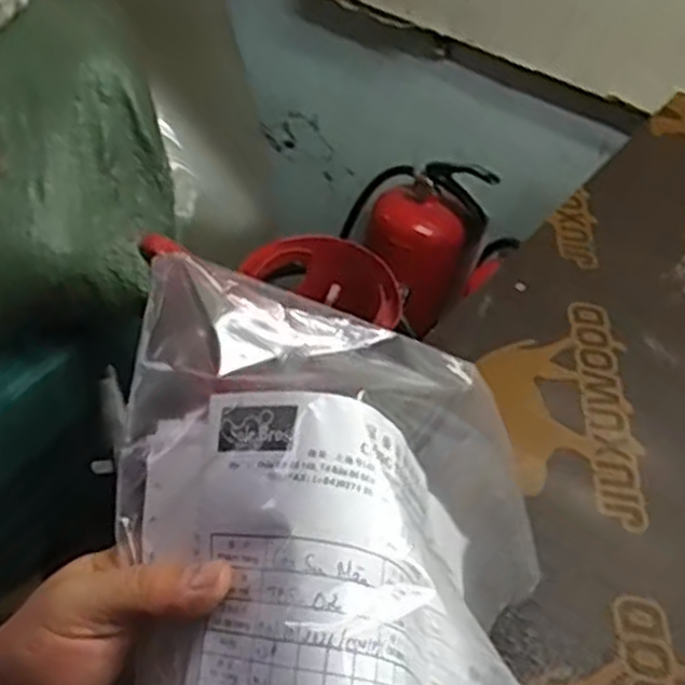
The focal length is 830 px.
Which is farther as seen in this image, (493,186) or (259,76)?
(259,76)

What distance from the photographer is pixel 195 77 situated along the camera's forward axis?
1427mm

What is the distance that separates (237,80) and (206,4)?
0.459 feet

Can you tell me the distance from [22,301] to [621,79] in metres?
0.811

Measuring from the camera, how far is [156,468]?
0.965 ft

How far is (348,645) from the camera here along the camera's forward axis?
0.246 metres

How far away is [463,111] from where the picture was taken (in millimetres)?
1314

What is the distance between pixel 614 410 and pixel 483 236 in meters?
0.657

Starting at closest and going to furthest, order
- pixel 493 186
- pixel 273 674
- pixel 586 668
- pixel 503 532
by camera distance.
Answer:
1. pixel 273 674
2. pixel 503 532
3. pixel 586 668
4. pixel 493 186

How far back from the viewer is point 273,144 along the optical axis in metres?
1.529

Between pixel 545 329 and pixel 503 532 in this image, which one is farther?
pixel 545 329

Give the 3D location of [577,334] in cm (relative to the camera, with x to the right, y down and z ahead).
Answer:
(19.8, -0.3, 73.3)

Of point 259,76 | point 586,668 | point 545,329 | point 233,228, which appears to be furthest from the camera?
point 233,228

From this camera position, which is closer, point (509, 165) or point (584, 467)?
point (584, 467)

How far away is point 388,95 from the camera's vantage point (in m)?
1.381

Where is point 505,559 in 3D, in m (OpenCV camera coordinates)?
(0.079, 0.107, 0.403)

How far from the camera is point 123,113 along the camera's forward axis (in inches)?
39.20

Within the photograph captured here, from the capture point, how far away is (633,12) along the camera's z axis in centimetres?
110.3

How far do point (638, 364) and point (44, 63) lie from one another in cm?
76.8

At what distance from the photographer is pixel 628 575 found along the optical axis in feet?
1.843

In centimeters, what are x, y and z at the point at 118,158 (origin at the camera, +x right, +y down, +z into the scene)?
(-26.9, -21.7, 100.0)

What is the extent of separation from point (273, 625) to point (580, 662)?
1.069ft

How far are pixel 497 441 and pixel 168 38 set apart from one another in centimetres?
119.0
